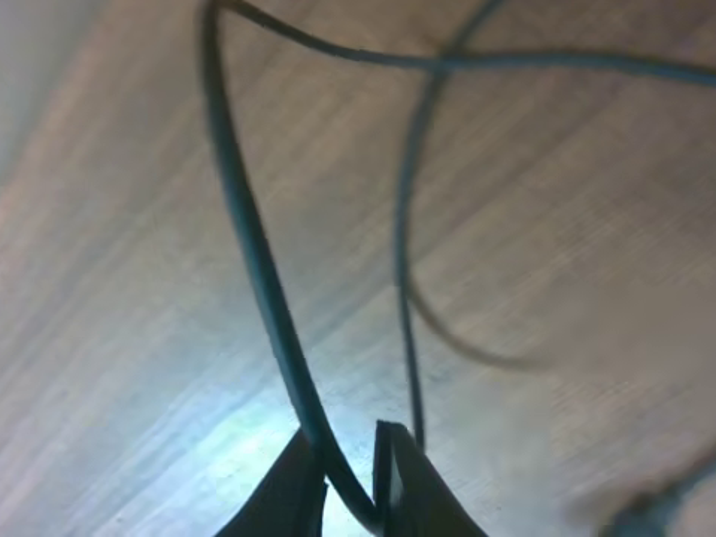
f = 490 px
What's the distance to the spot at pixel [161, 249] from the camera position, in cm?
About 27.1 centimeters.
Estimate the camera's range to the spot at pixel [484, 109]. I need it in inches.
Roughly 7.4 inches from the viewpoint.
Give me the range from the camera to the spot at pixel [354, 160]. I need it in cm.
21.3 centimeters, roughly.
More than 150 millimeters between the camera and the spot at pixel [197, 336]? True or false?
True
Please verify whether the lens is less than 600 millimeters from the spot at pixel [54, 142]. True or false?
True
